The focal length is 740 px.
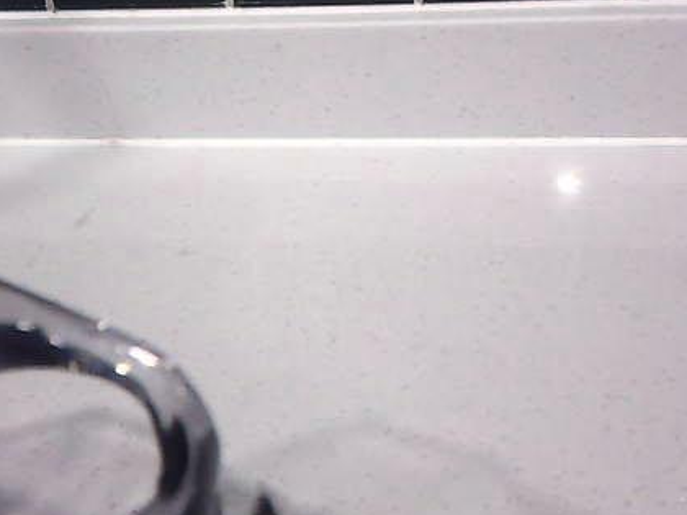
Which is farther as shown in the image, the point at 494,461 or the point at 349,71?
the point at 349,71

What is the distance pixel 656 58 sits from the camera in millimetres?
296

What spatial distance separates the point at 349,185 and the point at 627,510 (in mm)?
162

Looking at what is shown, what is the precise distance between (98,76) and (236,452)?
0.641ft

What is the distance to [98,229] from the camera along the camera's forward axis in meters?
0.27

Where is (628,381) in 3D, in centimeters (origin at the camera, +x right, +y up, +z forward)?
(7.4, -3.2, 20.2)

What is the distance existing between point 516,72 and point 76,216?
182mm

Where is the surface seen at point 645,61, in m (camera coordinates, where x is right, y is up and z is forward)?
(0.117, 0.077, 0.297)

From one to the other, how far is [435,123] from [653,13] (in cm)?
9.1

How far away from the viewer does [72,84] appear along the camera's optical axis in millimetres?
312

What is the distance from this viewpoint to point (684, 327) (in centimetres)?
22.0

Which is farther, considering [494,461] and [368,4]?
[368,4]

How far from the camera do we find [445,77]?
0.995ft

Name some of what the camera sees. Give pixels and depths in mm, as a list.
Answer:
- white tabletop [496,303]: 231 mm

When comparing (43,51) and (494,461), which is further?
(43,51)

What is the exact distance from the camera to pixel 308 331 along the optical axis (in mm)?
220

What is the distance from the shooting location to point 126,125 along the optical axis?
0.32 meters

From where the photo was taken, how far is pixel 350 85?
307 mm
